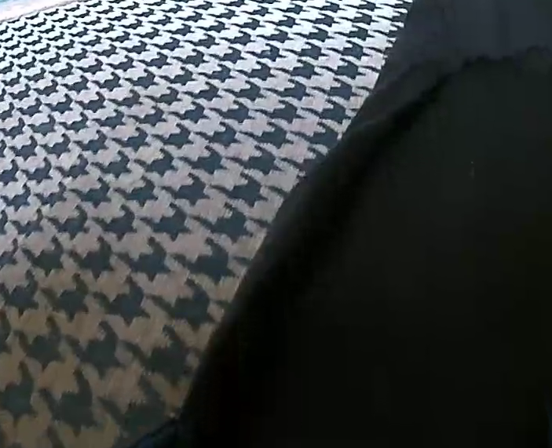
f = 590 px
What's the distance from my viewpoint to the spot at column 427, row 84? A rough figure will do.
Roughly 266 millimeters
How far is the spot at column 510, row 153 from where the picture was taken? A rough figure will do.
Roughly 220 millimeters
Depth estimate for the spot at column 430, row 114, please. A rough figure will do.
Roughly 250 millimeters
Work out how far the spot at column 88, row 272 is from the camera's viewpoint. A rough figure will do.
Roughly 213 millimeters
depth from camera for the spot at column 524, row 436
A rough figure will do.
Roughly 132 millimeters
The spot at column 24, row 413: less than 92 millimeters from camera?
No
